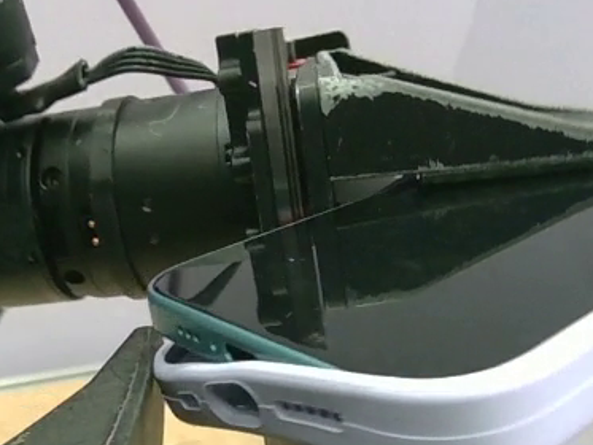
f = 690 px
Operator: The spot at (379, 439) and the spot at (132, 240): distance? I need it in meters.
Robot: 0.113 meters
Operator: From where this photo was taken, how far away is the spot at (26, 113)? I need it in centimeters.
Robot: 18.2 centimeters
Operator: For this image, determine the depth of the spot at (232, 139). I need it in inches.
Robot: 6.6 inches
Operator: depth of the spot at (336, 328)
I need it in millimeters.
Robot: 94 millimeters
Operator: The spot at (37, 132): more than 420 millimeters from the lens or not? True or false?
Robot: false
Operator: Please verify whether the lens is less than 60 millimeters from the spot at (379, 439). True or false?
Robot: false
